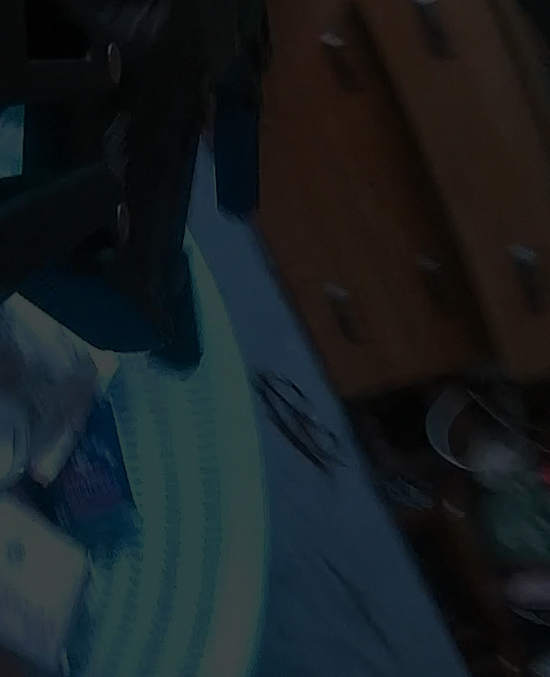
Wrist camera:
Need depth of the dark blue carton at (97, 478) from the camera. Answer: The dark blue carton at (97, 478) lies at roughly 0.405 m from the camera.
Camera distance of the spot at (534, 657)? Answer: The distance from the camera to the spot at (534, 657) comes out to 1.610 m.
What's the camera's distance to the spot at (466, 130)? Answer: From the viewpoint of this photo, the spot at (466, 130) is 1.181 m away.
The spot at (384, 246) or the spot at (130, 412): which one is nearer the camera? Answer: In the depth comparison of the spot at (384, 246) and the spot at (130, 412), the closer one is the spot at (130, 412).
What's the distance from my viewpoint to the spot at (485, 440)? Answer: From where the picture was taken, the spot at (485, 440) is about 1.546 m away.
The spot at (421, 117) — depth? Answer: The spot at (421, 117) sits 1.206 m from the camera.
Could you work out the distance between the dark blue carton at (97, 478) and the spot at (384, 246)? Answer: The segment joining the dark blue carton at (97, 478) and the spot at (384, 246) has a length of 1.062 m.
